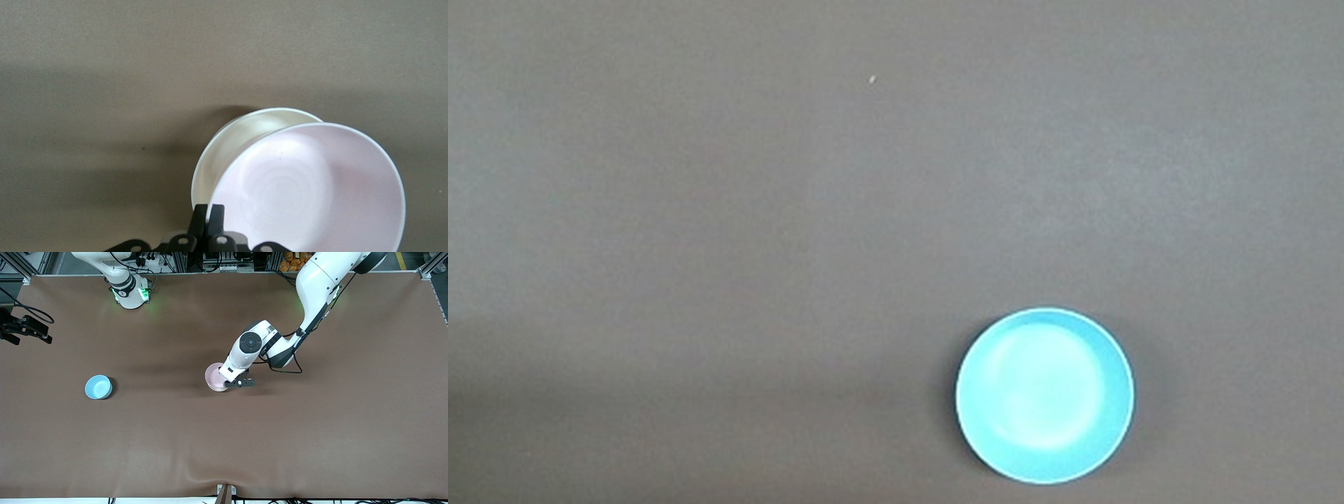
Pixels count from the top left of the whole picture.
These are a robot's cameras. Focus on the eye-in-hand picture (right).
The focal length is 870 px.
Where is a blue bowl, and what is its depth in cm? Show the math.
Pixel: (1042, 397)
Edge pixels: (955, 396), (1134, 396)
Apparent size = 1134 - 955 = 179 px
Actual size ≈ 12.4 cm
Depth = focal length · actual size / apparent size = 870 · 12.4 / 179 = 60.3 cm
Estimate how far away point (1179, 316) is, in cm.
61.9
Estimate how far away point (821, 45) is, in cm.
60.1
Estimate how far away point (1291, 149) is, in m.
0.602
